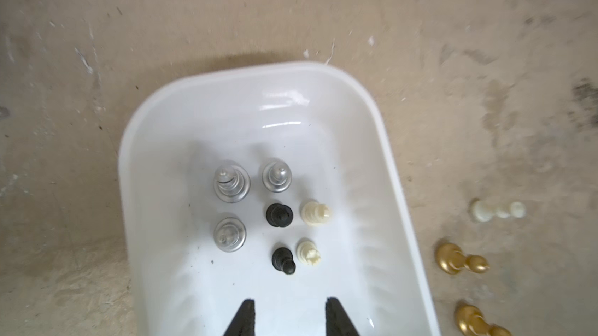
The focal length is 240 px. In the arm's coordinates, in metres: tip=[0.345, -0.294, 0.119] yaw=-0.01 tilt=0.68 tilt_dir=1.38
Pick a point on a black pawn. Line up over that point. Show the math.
Black pawn: at (282, 257)
Going straight down, the gripper lands at: (275, 270)
Gap right in the image ≈ 0.004 m
Gap up in the image ≈ 0.011 m
Image right, in the arm's axes = (cos(yaw), sin(yaw)) = (cos(-0.01), sin(-0.01)) = (1.000, -0.010)
Image up, in the arm's axes = (-sin(yaw), cos(yaw)) = (0.010, 1.000)
Move = gap right * image right + gap up * image up = 0.004 * (1.000, -0.010) + 0.011 * (0.010, 1.000) = (0.004, 0.011) m
Target = tip + move = (0.345, -0.294) + (0.004, 0.011) = (0.349, -0.283) m
Distance to move = sqrt(0.004^2 + 0.011^2) = 0.012 m
Lined up already (within 0.02 m)? 0.012 < 0.02, so yes
